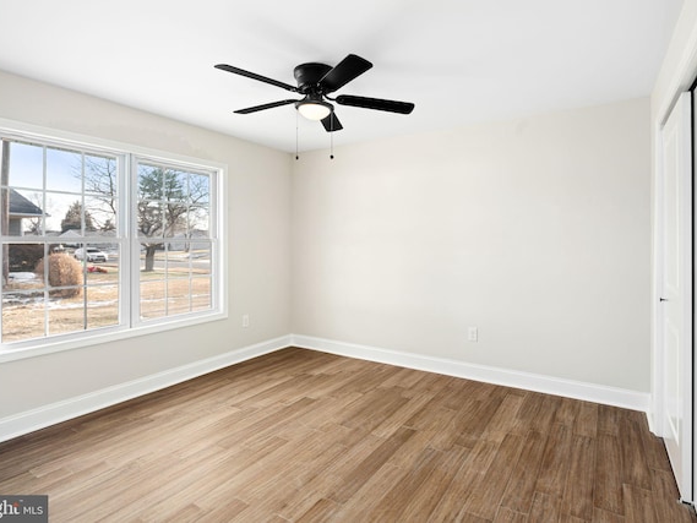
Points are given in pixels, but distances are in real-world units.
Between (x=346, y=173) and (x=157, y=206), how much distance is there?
7.12 feet

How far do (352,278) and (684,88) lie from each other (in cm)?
350

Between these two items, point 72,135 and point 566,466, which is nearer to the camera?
point 566,466

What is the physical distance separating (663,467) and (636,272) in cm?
153

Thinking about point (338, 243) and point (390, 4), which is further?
point (338, 243)

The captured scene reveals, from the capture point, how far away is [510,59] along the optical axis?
255 centimetres

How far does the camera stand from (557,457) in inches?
98.2

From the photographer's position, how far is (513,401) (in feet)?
11.2

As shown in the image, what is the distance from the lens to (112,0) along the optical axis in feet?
6.58

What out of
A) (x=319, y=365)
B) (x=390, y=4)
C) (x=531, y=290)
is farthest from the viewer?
(x=319, y=365)

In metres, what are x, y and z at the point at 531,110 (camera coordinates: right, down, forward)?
(1.67, -1.38, 3.50)

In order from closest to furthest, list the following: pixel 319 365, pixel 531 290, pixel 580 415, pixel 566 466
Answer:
pixel 566 466
pixel 580 415
pixel 531 290
pixel 319 365

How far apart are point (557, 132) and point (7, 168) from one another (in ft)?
14.8

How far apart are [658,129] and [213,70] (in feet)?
10.6

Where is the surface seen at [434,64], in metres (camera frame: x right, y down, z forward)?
(0.59, -1.36, 2.64)

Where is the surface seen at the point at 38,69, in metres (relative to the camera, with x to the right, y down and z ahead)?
(-2.17, -1.35, 2.73)

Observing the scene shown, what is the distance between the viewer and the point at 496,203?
3.82 meters

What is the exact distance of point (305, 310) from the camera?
5230 millimetres

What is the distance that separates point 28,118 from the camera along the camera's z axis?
289 cm

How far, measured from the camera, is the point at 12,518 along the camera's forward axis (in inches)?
80.4

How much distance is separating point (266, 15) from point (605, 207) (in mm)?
3061

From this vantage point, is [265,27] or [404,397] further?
[404,397]

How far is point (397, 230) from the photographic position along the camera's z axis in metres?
4.45
